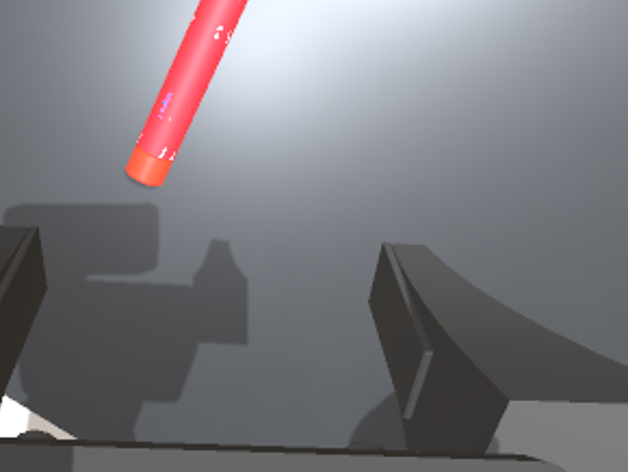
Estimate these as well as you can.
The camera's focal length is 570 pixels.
From this vantage point, how far off is the marker @ (204, 44) in cm?
Answer:
23.1
From this vantage point, how far off is the point at (133, 241) in cm?
Answer:
27.5
From this vantage point, how far off is the point at (386, 76) in cm?
Answer:
26.2
